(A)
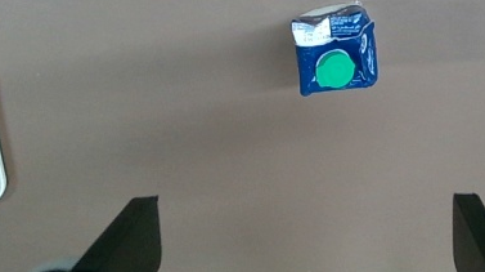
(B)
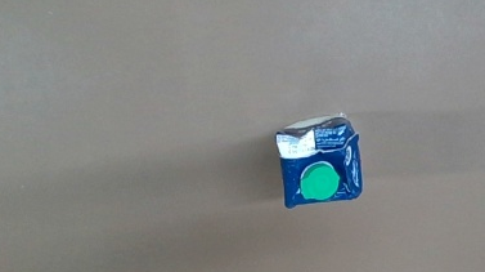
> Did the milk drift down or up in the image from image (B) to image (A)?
Up
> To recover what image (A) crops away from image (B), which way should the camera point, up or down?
Up
